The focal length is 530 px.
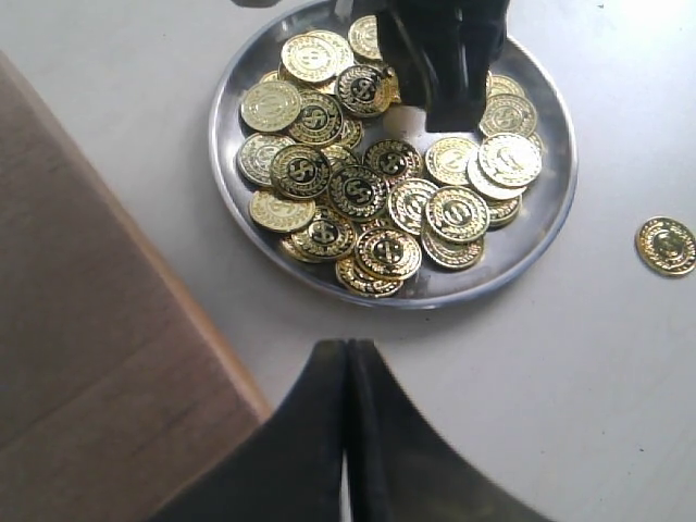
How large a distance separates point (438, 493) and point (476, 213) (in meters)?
0.229

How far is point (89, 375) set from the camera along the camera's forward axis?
0.474 feet

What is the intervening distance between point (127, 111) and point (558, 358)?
0.860 ft

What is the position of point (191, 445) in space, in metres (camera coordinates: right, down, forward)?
(-0.040, 0.054, 0.140)

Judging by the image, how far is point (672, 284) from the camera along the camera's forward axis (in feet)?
0.921

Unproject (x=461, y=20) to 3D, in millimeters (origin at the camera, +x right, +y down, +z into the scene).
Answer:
(44, -83, 207)

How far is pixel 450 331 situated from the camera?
0.862ft

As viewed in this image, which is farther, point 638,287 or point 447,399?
point 638,287

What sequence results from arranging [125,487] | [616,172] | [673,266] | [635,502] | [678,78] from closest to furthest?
[125,487] → [635,502] → [673,266] → [616,172] → [678,78]

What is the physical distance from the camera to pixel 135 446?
13.9 centimetres

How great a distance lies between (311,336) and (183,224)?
3.48 inches

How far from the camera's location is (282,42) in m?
0.314

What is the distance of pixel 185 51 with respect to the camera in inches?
12.63

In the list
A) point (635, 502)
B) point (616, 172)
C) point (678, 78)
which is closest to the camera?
point (635, 502)

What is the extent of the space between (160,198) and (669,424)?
27.2 centimetres

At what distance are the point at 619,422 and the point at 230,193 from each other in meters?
0.215

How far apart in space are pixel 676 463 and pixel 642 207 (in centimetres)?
13.1

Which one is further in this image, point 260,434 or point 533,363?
point 533,363

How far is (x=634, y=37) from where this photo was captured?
349 mm

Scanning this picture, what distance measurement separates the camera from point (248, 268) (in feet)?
0.882

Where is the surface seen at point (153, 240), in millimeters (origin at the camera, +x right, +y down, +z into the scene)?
(-97, 2, 272)

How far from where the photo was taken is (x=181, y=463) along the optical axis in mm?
138

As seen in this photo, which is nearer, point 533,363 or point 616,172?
point 533,363
